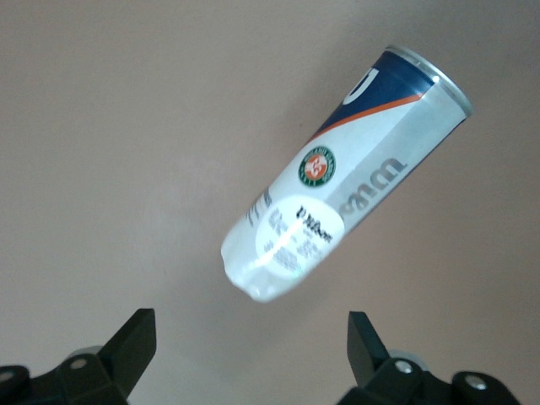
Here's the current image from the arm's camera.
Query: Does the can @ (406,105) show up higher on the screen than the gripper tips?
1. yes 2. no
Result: 1.
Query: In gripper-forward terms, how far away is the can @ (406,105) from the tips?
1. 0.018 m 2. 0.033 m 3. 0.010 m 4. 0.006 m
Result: 2.
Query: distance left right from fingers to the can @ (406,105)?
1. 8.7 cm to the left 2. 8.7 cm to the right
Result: 2.
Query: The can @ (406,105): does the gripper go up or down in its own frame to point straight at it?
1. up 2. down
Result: 1.
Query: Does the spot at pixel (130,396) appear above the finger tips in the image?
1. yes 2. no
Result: 2.
